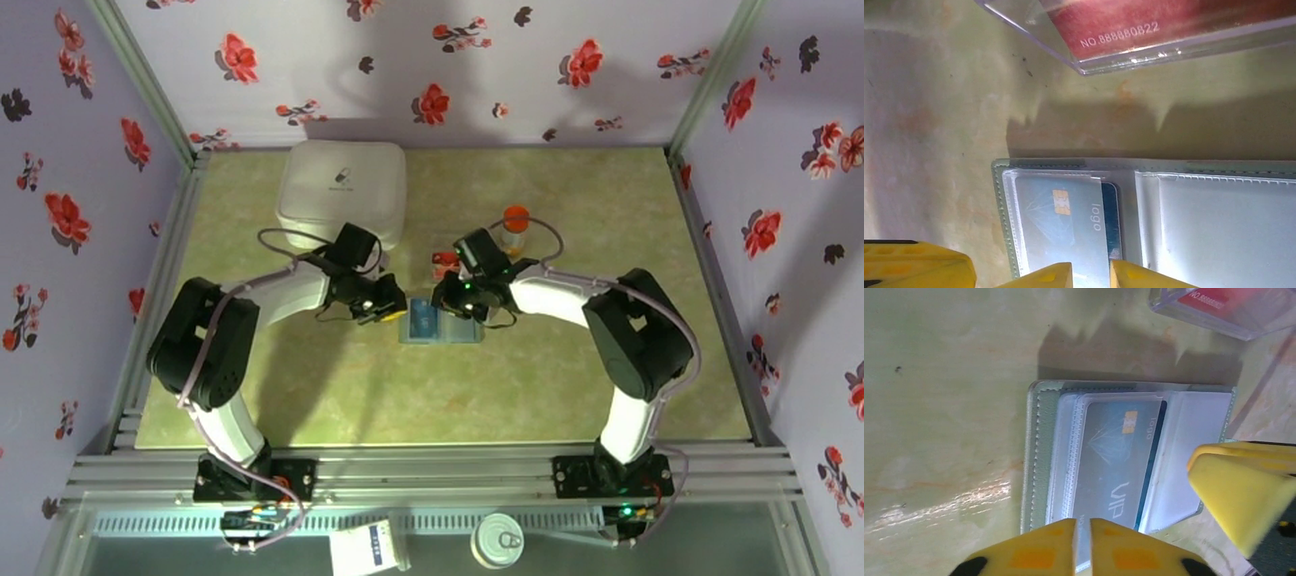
> Should the arm shift up or down, in the image from its camera, to be aimed at the red credit card at (1171, 14)?
Move up in the image.
> Say whether the arm needs to shift left or right to align with the red credit card at (1171, 14).
From what I can see, right.
> What depth does the camera see the red credit card at (1171, 14) at (inches)? No need to be exact.
I'd say 3 in.
